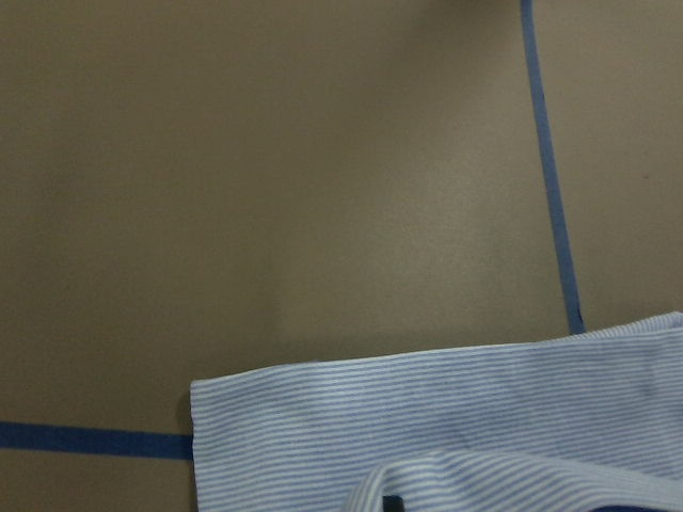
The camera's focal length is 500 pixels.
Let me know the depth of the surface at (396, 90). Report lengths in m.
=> 0.323 m
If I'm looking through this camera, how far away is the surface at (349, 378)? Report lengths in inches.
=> 8.9 in
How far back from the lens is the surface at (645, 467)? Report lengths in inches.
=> 9.5 in
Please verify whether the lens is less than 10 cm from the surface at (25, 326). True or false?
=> False
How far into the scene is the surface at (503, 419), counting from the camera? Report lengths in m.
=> 0.238 m
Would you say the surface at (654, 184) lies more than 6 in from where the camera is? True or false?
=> True
